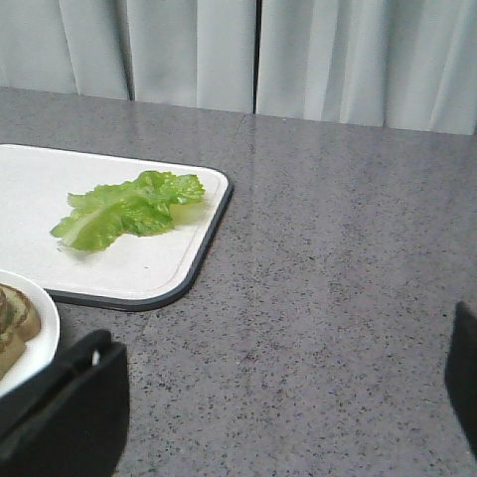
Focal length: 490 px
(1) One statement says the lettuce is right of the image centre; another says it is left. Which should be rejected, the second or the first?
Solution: the first
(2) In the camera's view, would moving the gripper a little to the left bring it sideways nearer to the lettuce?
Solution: yes
